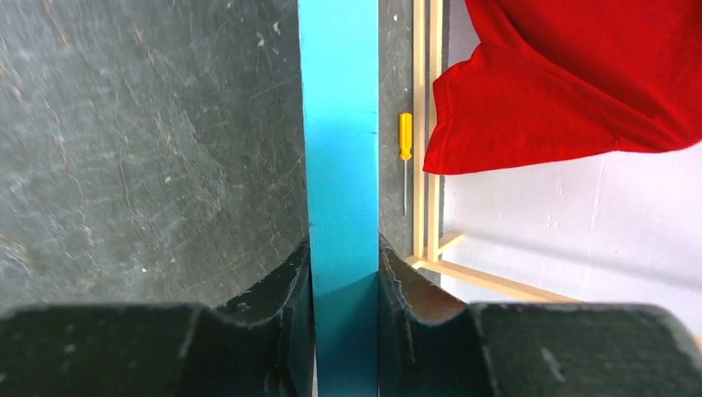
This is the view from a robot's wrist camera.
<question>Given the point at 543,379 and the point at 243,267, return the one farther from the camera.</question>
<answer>point at 243,267</answer>
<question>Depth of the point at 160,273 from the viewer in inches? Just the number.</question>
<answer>12.2</answer>
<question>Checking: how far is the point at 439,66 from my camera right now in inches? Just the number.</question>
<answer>19.8</answer>
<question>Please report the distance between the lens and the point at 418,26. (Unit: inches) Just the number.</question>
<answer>20.0</answer>
